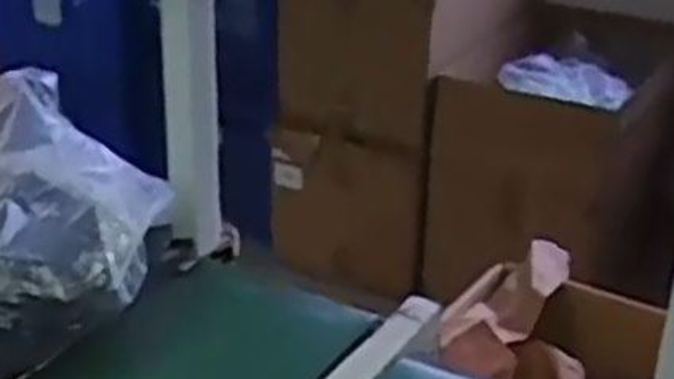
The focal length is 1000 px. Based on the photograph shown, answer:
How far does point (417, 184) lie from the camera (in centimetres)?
207.5

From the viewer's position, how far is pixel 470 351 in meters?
1.295

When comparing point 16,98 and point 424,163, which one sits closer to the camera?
point 16,98

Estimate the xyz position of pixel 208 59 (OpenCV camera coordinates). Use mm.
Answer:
(-139, -139, 1074)

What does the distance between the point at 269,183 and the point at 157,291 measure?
3.145 ft

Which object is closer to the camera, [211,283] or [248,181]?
[211,283]

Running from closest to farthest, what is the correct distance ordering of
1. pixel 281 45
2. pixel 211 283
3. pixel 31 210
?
pixel 31 210, pixel 211 283, pixel 281 45

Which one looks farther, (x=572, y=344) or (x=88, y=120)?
(x=88, y=120)

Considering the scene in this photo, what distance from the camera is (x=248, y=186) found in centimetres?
213.0

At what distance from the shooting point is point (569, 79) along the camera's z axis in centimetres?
200.0

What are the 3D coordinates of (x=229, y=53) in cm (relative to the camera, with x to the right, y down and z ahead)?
(-21.6, -27.1, 199.5)

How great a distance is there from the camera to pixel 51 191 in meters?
1.029

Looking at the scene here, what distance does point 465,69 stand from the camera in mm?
1980

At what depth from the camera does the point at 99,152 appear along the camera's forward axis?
1078 mm

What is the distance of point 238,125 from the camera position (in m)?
2.063

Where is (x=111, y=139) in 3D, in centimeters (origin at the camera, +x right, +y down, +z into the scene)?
(-57.6, -12.6, 253.1)

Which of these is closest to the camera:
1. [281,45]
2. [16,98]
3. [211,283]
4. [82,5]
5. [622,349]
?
[16,98]

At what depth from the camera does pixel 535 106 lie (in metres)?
1.678

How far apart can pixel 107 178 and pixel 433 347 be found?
40.3 centimetres

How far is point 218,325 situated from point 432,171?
2.971 ft

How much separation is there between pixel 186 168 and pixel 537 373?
0.613m

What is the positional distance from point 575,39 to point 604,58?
83mm

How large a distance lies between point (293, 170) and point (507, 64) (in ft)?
1.599
